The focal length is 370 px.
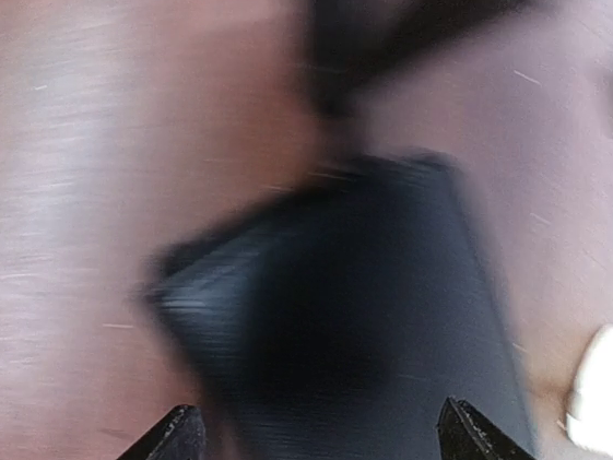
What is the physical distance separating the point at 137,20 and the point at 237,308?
0.342 feet

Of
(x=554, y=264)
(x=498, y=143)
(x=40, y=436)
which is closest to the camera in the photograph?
(x=40, y=436)

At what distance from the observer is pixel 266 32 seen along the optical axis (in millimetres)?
122

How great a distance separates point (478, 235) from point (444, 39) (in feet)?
0.389

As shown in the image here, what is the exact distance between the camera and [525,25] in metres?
0.180

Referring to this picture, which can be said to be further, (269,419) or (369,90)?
(269,419)

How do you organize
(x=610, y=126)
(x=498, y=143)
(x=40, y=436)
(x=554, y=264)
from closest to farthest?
(x=40, y=436) → (x=498, y=143) → (x=554, y=264) → (x=610, y=126)

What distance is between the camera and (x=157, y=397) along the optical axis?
11.0 centimetres

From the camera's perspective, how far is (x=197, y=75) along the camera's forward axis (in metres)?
0.114

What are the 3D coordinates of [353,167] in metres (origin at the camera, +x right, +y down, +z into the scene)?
(0.017, -0.023, 0.135)

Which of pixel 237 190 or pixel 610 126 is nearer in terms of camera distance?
pixel 237 190

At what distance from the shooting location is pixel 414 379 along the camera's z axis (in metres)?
0.141

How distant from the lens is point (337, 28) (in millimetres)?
92

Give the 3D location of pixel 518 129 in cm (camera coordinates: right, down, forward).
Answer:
(11.3, -5.4, 17.2)

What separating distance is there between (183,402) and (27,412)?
5.8cm

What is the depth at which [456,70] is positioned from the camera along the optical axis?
6.10 inches

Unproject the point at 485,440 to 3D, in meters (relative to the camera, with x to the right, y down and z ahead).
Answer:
(0.040, 0.048, 0.068)

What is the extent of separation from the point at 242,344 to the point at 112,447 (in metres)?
0.064

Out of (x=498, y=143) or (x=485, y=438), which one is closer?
(x=485, y=438)

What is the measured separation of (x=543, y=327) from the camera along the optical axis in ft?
0.598

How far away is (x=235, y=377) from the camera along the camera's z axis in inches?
4.39

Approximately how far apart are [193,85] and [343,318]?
9.5 cm

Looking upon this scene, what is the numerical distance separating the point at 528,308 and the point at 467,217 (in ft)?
0.239
